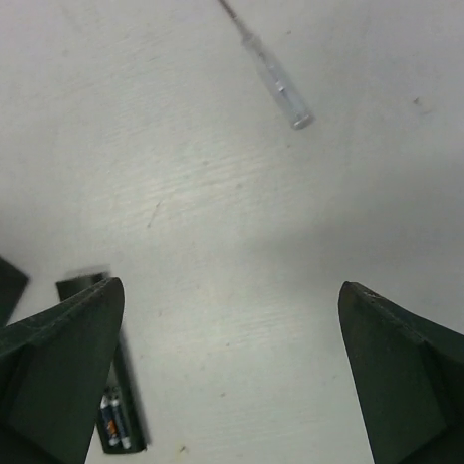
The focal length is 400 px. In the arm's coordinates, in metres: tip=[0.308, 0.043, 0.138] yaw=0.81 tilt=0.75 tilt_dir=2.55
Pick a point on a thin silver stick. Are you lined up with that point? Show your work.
Thin silver stick: at (274, 85)
Spot straight below the gripper: (263, 240)
Gap right in the image ≈ 0.007 m
Gap up in the image ≈ 0.107 m
Image right, in the arm's axes = (cos(yaw), sin(yaw)) = (cos(0.81), sin(0.81)) = (0.689, 0.724)
Image up, in the arm's axes = (-sin(yaw), cos(yaw)) = (-0.724, 0.689)
Move = gap right × image right + gap up × image up = 0.007 × (0.689, 0.724) + 0.107 × (-0.724, 0.689) = (-0.073, 0.079) m
New position = tip + move = (0.308, 0.043) + (-0.073, 0.079) = (0.235, 0.122) m
Length of the move = √((-0.073)² + 0.079²) = 0.108 m
Lined up (within 0.02 m)? 0.108 ≥ 0.02, so no
